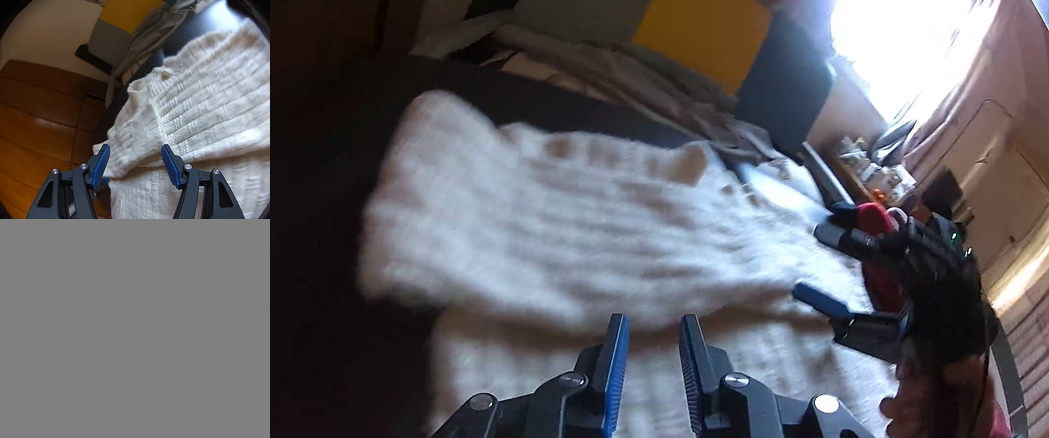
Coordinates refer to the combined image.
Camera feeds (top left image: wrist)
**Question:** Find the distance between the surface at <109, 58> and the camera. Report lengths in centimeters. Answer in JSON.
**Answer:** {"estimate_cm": 83.8}

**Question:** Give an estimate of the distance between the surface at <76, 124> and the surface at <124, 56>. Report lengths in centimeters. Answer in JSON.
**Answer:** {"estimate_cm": 86.7}

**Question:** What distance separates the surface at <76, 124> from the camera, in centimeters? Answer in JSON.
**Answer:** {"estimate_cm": 103.3}

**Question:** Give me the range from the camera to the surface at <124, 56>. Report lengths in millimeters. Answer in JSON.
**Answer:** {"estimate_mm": 777}

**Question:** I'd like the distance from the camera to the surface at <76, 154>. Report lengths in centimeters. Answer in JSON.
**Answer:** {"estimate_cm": 92.2}

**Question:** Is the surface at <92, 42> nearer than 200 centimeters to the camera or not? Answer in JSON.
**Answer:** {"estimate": true}

